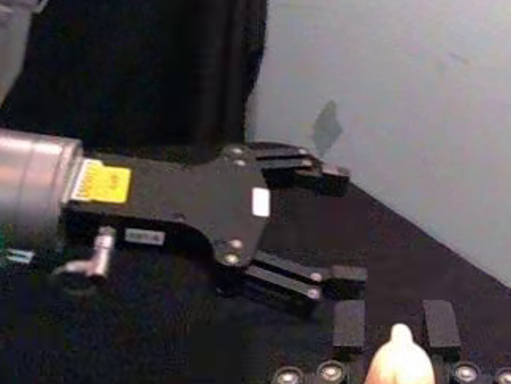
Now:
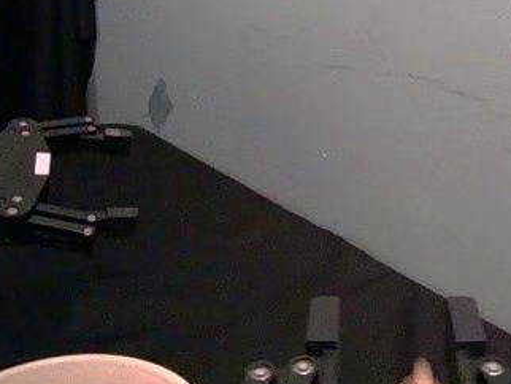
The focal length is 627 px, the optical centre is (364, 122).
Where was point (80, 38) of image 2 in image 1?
[248, 50]
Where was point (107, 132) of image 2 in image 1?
[323, 169]
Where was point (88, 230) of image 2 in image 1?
[312, 292]
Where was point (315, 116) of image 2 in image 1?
out of view
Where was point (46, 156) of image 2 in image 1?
[264, 193]
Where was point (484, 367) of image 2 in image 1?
on the gripper
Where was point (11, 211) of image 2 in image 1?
[231, 259]
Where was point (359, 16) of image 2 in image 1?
out of view
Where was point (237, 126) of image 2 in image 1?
[417, 161]
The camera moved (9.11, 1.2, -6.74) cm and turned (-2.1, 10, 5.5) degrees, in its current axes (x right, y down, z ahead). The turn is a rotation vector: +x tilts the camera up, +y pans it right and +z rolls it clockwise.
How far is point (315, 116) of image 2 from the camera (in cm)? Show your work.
In image 1: out of view, so can't triangulate
Estimated depth ≈ 63.1 cm
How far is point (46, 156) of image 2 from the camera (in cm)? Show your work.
In image 1: (264, 193)
Lens distortion: small
Corrected for the turn = (264, 193) rotated by (2.1, -10, -5.5) degrees = (155, 187)
Parallax in x = 155 - 46 = 109 px
Pixels from centre = 155 - 364 = -209 px
Depth = (focal length * move right - pixels from centre * move ahead) / parallax = (627 * 9.11 - (-209) * (-6.74)) / 109 = (5711.97 - 1408.66) / 109 = 4303.31 / 109 = 39.5 cm
